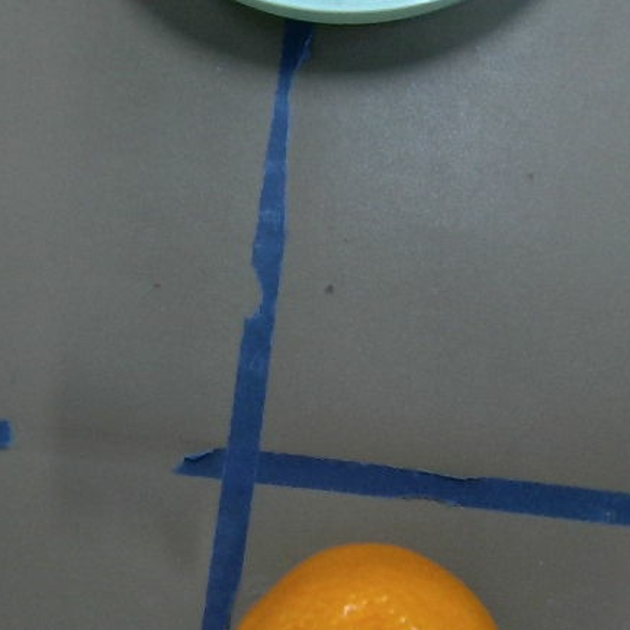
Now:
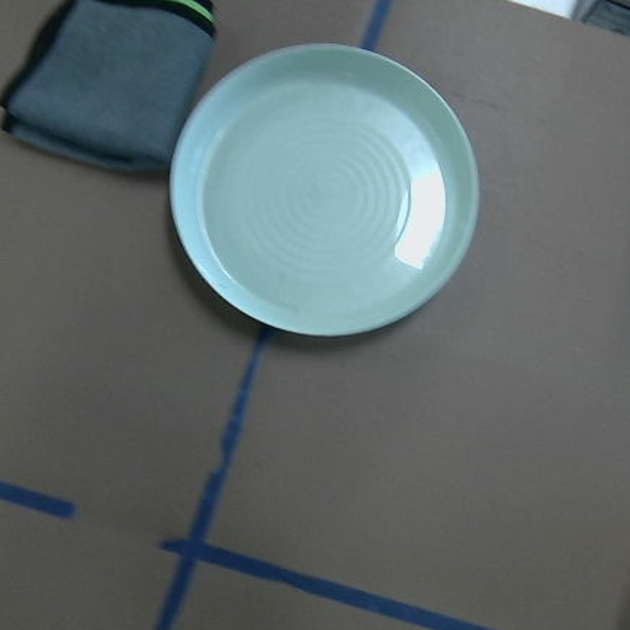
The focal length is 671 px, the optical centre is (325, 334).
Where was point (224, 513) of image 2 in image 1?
[284, 387]
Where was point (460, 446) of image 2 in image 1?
out of view
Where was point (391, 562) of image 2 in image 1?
[617, 418]
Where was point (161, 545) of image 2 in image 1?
[182, 466]
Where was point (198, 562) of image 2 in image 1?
[255, 488]
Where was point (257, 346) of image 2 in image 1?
[281, 78]
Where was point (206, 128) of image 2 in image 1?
out of view
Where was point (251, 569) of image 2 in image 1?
[358, 480]
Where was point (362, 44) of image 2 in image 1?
out of view
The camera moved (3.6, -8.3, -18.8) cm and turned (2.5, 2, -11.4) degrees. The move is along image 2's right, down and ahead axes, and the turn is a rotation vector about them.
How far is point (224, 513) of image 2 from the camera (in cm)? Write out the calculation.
Match in image 1: (284, 387)
Lens distortion: small
Without the rotation = (284, 387) rotated by (-2.5, -2, 11.4) degrees = (248, 405)
Shift in y = 405 - 513 = -108 px
Pixels from centre = 405 - 334 = 71 px
Depth = (focal length · move down - pixels from centre · move ahead) / shift = (671 · (-8.3) - 71 · (-18.8)) / (-108) = (-5569.3 - (-1334.8)) / (-108) = -4234.5 / (-108) = 39.2 cm
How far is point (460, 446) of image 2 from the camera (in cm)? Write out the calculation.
Match in image 1: out of view, so can't triangulate
Estimated depth ≈ 40.8 cm
